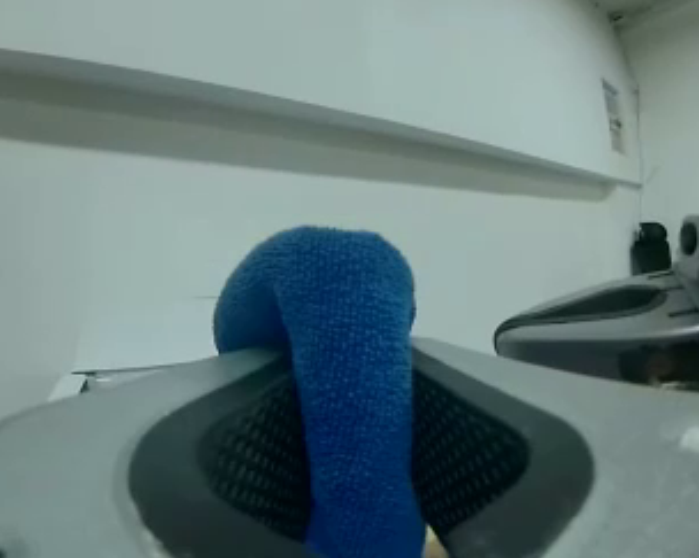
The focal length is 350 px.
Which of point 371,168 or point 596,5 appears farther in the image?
point 596,5

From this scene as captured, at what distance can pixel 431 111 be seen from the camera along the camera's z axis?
0.99 meters

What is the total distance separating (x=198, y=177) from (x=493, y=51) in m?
1.25

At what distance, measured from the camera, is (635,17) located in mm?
2039

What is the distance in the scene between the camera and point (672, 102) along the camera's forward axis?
204.8cm

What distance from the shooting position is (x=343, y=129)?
1015mm

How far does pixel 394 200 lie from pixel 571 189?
1.44 meters

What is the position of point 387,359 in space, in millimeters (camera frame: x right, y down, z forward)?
(9, 19, 86)

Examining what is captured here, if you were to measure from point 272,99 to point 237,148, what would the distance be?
175mm

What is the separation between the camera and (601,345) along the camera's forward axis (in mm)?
142

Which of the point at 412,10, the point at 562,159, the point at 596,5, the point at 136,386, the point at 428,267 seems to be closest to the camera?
the point at 136,386

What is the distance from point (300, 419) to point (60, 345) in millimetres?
912

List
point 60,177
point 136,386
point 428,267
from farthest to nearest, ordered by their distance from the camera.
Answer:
point 428,267, point 60,177, point 136,386

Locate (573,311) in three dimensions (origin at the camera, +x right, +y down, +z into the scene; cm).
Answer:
(12.9, 2.5, 18.8)

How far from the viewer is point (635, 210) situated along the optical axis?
2.52 metres

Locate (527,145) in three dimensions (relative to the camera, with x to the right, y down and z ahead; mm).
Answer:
(778, -539, 1315)

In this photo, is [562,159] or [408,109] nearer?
[408,109]

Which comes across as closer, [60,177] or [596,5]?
[60,177]

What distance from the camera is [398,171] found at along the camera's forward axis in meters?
1.15

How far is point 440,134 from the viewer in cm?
105.1

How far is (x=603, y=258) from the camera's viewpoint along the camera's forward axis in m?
2.23

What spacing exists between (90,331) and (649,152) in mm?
3787

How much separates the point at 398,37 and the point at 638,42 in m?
3.11
